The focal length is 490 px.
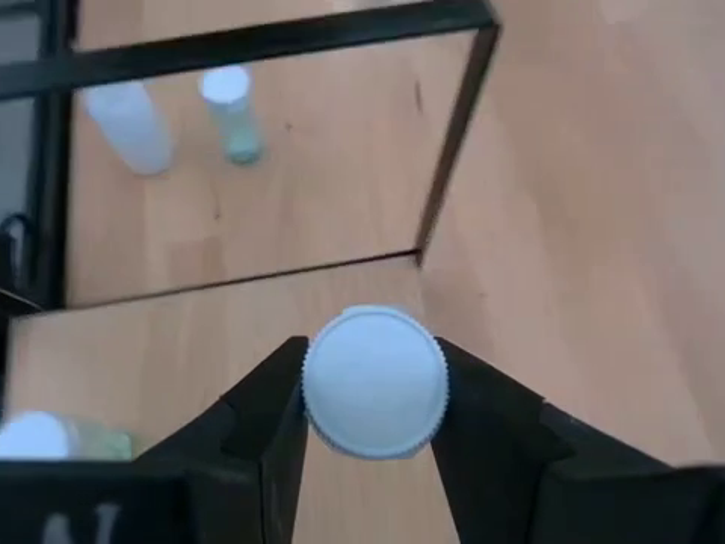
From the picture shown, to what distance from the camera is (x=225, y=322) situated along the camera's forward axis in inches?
8.91

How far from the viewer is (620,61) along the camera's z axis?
339 mm

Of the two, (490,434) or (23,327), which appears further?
(23,327)

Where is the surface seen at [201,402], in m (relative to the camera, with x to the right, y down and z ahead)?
(-0.072, 0.058, 0.214)

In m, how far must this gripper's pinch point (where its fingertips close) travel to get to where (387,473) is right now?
0.118

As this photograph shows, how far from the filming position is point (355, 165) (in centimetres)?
30.9

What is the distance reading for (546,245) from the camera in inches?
11.55

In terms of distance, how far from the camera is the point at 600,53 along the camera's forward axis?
0.341m

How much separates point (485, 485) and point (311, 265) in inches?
8.60

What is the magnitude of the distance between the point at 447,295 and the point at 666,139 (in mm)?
175

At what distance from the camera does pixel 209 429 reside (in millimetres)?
63

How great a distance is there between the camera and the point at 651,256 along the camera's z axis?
0.293 metres

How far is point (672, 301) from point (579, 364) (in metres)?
0.067

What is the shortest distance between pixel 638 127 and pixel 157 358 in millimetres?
316

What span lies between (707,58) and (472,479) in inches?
14.89

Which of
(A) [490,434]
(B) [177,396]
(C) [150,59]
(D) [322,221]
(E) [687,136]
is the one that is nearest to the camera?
(A) [490,434]

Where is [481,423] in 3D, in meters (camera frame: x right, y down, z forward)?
(0.018, 0.023, 0.077)

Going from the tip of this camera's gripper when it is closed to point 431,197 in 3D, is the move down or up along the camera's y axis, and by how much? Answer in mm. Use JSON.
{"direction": "up", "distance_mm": 48}

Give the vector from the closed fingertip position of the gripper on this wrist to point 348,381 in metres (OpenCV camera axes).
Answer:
(-0.004, 0.001, -0.023)

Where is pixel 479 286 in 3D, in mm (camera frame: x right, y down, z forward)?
(66, 8, 284)

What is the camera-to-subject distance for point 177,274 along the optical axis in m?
0.282

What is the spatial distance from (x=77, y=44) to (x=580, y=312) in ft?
1.276

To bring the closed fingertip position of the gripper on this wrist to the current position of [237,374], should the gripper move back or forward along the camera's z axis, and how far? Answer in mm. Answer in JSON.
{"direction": "forward", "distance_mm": 109}

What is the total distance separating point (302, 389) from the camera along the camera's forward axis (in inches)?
3.32

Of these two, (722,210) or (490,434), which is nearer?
(490,434)

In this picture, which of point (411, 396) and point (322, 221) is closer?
point (411, 396)

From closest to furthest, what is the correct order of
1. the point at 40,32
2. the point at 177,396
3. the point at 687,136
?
1. the point at 177,396
2. the point at 687,136
3. the point at 40,32
